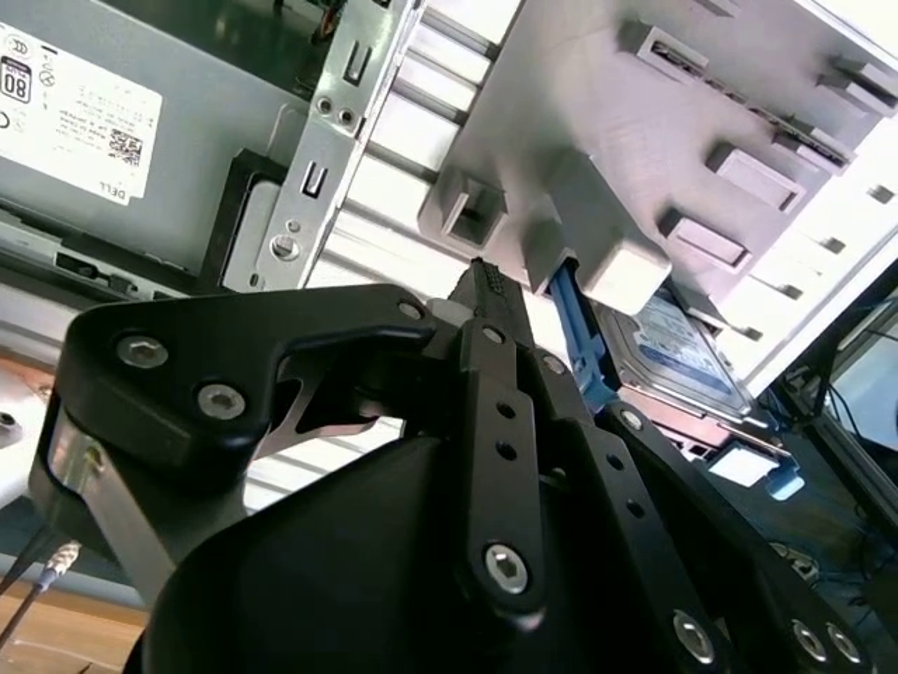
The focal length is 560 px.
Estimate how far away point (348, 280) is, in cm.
38.5
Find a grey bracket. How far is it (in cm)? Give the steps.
Location: (372, 35)
Edge pixels: (303, 131), (360, 154)
Apparent span = sqrt((360 - 303)^2 + (154 - 131)^2) = 61 px
Real span ≈ 1.8 cm
Distance from the camera = focal length * real span / apparent span = 560 * 1.8 / 61 = 16.5 cm
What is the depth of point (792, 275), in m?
0.38
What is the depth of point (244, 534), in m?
0.06
